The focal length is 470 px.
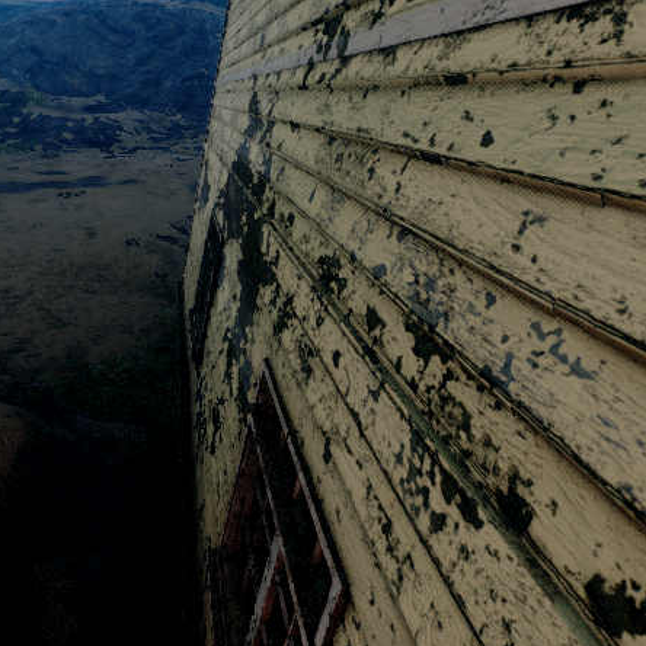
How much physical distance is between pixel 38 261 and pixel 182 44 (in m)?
25.0

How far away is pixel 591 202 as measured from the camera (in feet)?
2.61

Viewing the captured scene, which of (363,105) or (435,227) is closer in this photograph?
(435,227)

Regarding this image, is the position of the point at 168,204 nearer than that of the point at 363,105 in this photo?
No

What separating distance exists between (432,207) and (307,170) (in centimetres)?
127

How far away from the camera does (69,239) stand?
12.7 m

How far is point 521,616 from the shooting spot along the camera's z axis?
0.86 m

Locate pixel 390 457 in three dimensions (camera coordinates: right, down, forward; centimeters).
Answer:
(19, 37, 133)

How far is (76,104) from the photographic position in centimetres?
2596

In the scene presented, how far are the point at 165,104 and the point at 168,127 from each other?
3077 mm

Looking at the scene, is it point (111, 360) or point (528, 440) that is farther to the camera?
point (111, 360)

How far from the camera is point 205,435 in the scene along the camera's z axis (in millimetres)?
4516

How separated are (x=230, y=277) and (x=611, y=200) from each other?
376 centimetres

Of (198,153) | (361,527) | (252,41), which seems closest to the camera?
(361,527)

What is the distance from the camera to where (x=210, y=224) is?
6.16 m

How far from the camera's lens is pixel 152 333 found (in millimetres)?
9812

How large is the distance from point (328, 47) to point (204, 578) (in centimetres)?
375

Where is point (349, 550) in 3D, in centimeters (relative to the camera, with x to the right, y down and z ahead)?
(9, 71, 152)

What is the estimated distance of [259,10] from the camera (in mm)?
4581

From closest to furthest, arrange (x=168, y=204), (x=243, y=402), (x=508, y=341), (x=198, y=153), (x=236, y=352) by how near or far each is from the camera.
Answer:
(x=508, y=341)
(x=243, y=402)
(x=236, y=352)
(x=168, y=204)
(x=198, y=153)

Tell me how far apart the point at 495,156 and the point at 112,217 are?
49.7 feet

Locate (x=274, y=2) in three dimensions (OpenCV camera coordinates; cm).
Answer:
(-42, -282, 390)

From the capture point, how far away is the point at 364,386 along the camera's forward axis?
1.52m
